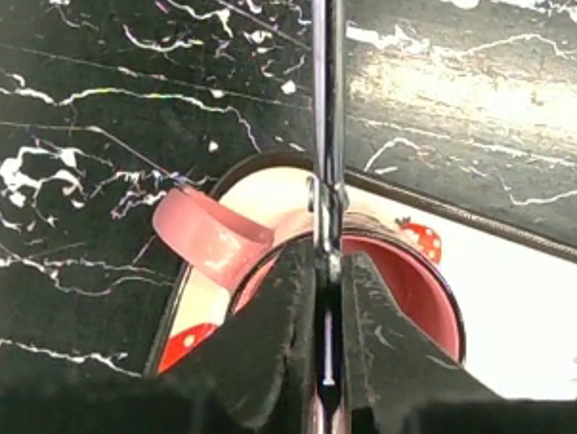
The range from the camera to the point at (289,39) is 37.5 centimetres.
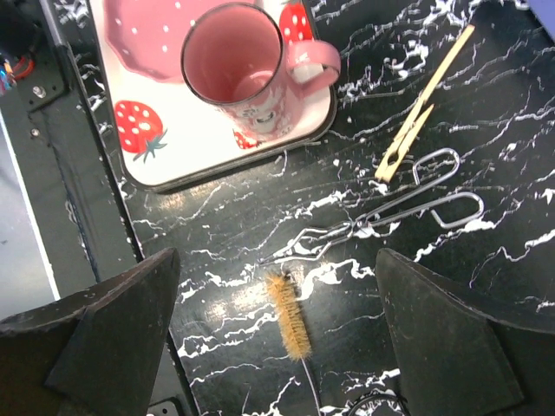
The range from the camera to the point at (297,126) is 37.4 centimetres.
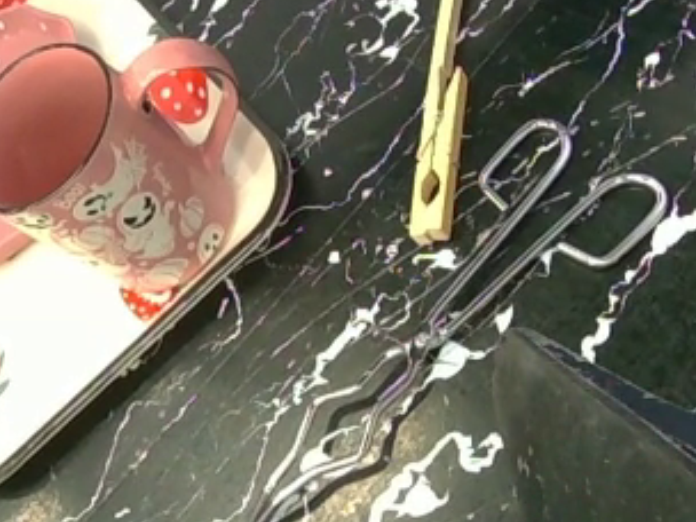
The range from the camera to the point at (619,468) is 10.5 centimetres.
